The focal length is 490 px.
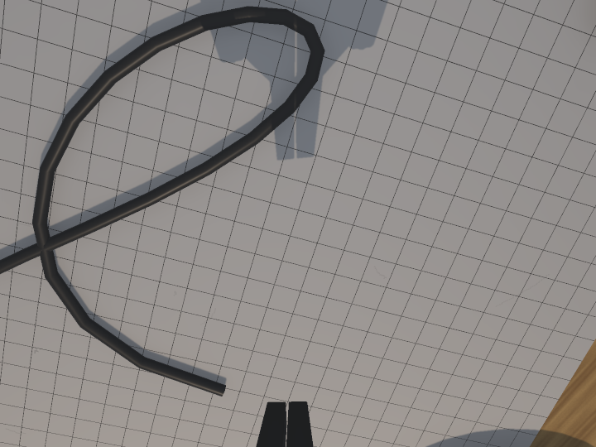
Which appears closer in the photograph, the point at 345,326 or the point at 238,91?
the point at 238,91

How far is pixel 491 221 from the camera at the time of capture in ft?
0.729

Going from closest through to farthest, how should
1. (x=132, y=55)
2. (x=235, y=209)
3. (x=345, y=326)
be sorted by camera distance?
(x=132, y=55) → (x=235, y=209) → (x=345, y=326)

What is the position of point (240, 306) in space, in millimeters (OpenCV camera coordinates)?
(-27, 40, 233)

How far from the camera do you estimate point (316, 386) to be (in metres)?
0.252

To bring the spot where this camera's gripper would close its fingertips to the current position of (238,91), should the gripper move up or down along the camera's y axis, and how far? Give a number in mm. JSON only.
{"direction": "up", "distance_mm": 117}

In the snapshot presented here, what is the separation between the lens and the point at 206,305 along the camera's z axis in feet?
0.762

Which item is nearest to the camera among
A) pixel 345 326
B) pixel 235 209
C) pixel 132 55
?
pixel 132 55

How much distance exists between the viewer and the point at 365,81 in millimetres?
197

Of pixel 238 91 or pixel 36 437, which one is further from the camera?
pixel 36 437

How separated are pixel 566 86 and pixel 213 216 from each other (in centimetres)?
15.8

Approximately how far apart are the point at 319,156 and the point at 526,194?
94 mm

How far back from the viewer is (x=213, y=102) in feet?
0.649

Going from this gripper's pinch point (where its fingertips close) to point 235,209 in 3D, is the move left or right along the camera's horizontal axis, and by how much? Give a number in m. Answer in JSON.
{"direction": "left", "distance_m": 0.024}

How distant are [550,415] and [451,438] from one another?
55mm

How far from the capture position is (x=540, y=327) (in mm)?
245

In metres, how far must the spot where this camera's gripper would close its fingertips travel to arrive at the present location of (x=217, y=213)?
0.091

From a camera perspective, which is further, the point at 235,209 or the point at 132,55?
the point at 235,209

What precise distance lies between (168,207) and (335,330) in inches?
3.92

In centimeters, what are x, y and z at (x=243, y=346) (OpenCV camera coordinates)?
(-2.7, 6.1, 24.1)

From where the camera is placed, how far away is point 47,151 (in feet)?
0.664

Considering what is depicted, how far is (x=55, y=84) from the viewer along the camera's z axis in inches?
7.59

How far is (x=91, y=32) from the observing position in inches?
7.34

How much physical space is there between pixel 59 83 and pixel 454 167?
0.544 feet

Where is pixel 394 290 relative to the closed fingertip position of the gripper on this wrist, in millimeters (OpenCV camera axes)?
(49, -33, 68)

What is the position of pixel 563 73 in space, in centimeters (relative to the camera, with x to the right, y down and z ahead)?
(10.8, -6.1, 19.9)

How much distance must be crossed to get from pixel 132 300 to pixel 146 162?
0.221 ft
